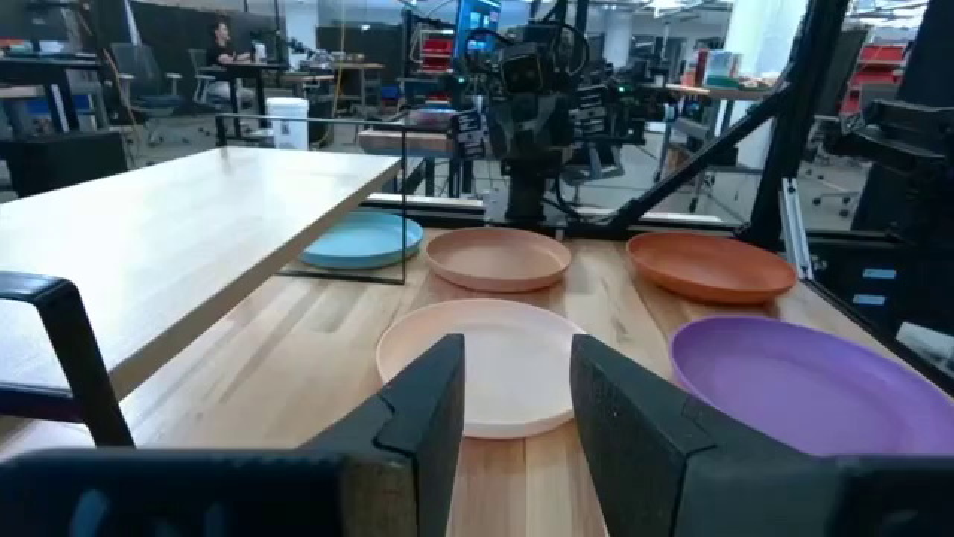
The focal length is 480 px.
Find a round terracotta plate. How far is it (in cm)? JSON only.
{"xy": [495, 260], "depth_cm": 63.4}
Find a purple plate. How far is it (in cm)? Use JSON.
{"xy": [802, 385], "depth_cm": 40.3}
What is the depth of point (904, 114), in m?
0.817
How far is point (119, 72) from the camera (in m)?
3.822
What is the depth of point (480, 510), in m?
0.278
